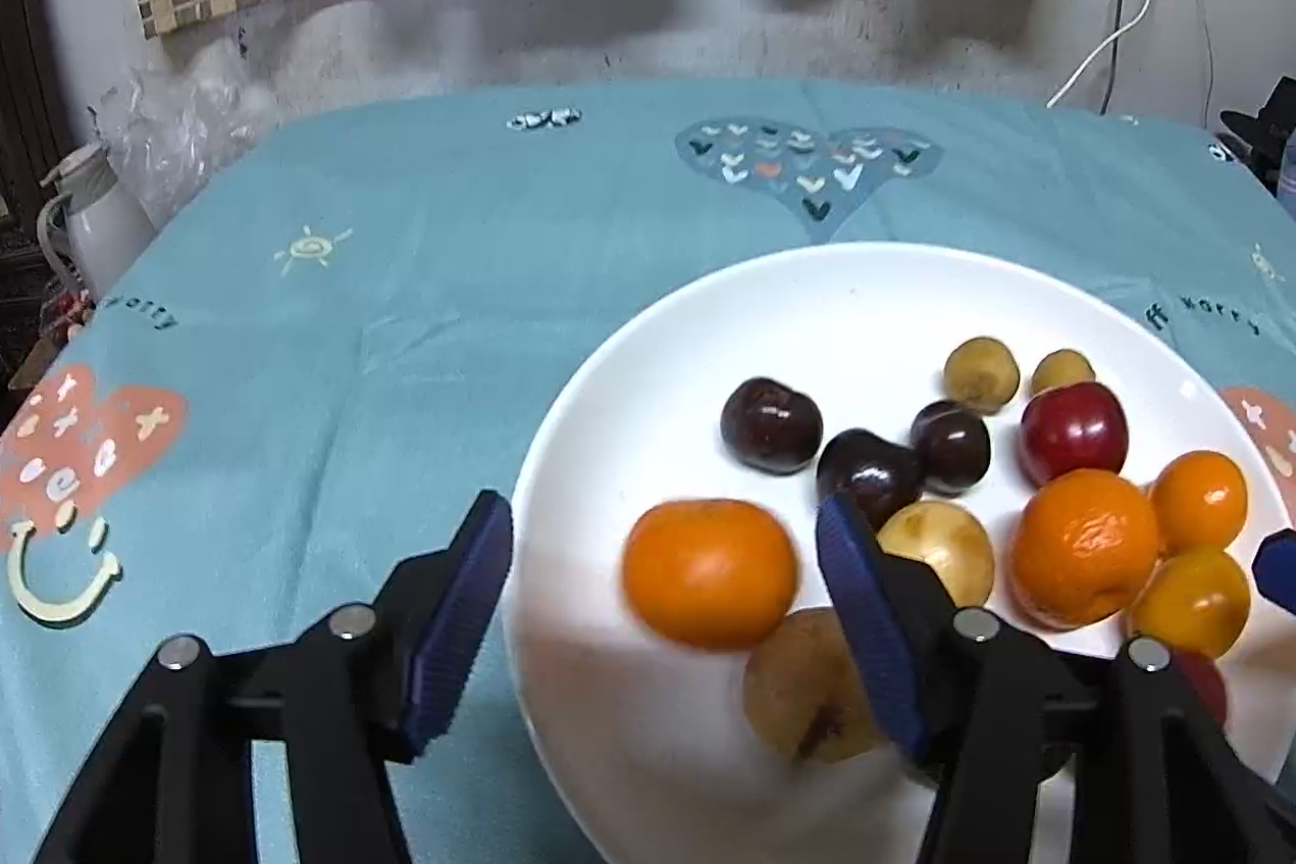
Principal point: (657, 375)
**Question:** What is the position of the dark plum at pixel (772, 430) in mm, measured from the camera along the axes x right, y down, z forward?
**Answer:** (33, 27, 182)

